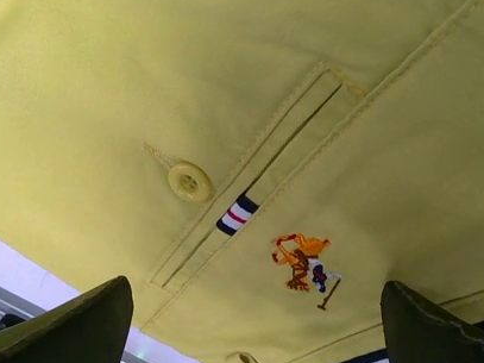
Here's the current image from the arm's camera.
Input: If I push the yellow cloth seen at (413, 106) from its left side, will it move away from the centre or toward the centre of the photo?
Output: away from the centre
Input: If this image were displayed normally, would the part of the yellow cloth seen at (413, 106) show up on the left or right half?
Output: right
